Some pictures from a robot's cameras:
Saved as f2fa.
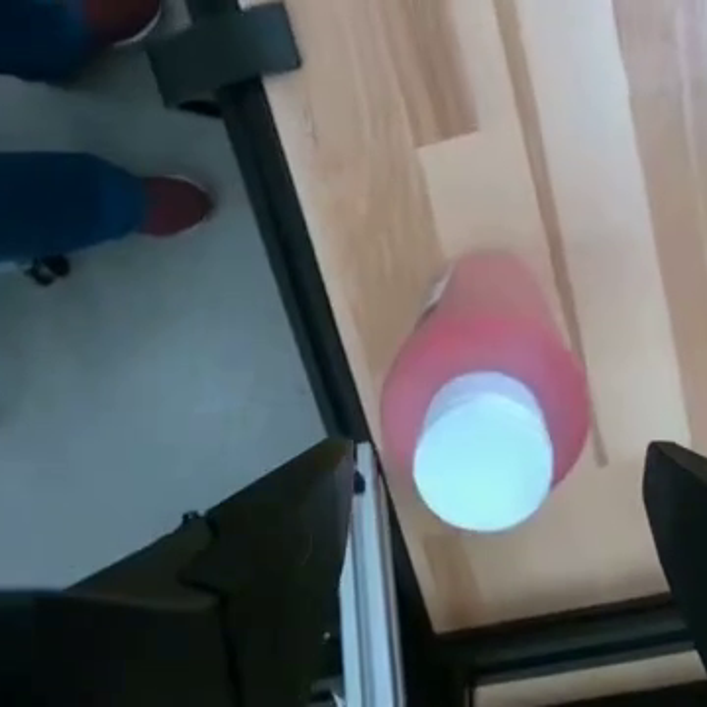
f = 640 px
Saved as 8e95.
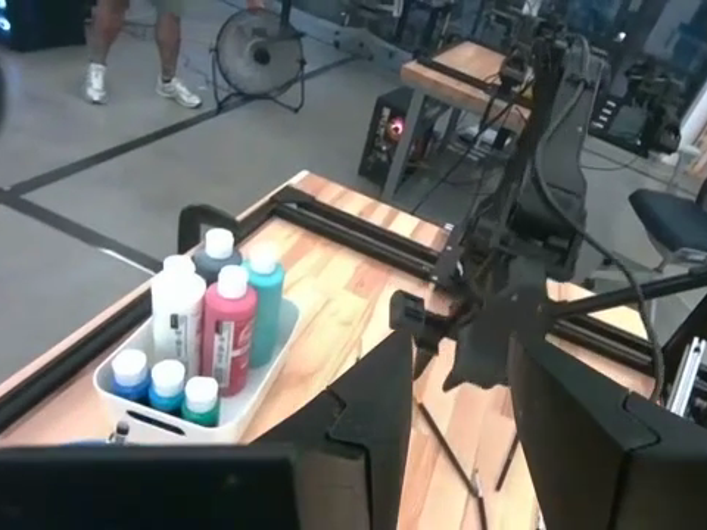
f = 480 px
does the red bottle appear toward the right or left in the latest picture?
Left.
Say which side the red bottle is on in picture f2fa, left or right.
Right.
